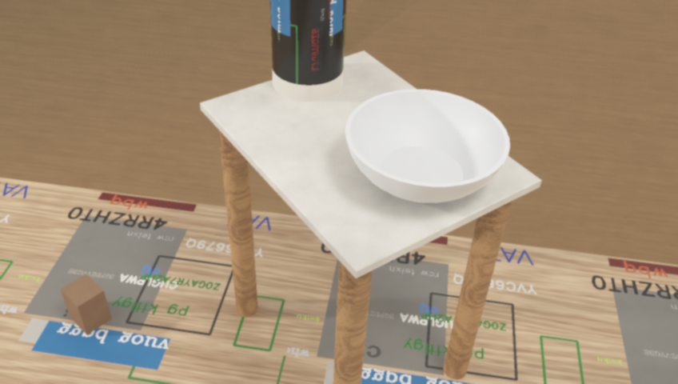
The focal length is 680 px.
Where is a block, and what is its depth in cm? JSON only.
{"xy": [86, 303], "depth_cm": 64.3}
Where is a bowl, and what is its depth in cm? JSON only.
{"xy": [426, 144], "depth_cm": 50.2}
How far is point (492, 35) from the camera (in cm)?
276.9
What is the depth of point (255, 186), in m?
2.01
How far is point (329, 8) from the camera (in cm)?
50.1
